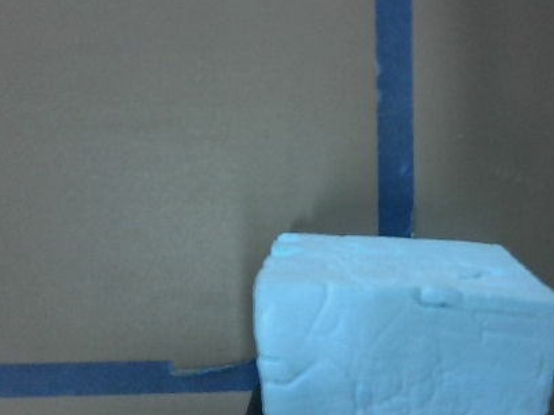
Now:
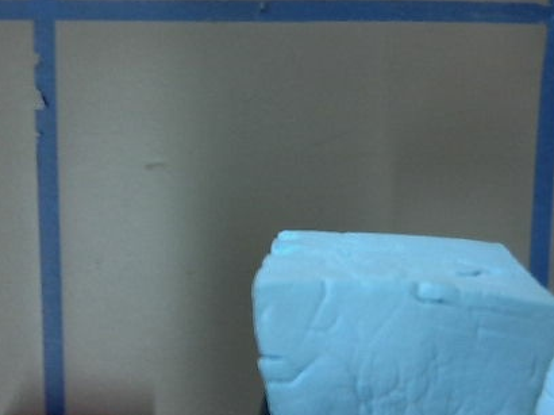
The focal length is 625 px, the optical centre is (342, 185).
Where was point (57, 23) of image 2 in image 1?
out of view
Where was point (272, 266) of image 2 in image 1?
moved
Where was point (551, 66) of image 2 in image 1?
out of view
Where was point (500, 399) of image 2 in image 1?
moved
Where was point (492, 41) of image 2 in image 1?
out of view
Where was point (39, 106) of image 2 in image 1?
out of view
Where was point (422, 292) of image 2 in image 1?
moved
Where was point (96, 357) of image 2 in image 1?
out of view
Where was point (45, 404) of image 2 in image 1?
out of view
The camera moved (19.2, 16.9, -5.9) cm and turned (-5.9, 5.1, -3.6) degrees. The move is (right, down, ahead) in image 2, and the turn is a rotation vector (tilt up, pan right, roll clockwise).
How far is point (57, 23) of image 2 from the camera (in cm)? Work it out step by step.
Same point in image 1: out of view, so can't triangulate
Depth ≈ 27.5 cm
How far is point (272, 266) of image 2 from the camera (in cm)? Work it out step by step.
Same point in image 1: it moved, so can't triangulate
Depth ≈ 13.2 cm
